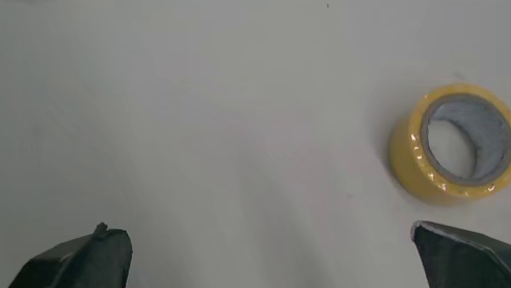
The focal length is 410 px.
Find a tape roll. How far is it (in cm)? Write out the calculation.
Position in the image: (468, 106)
Opposite edges: (428, 93), (479, 196)
Size in pixels = sqrt((479 - 428)^2 + (196 - 93)^2) = 115 px
Real size ≈ 4.3 cm
Depth = focal length * real size / size in pixels = 410 * 4.3 / 115 = 15.3 cm
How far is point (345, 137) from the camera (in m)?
0.157
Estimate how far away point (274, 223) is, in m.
0.146
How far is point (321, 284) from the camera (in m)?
0.141
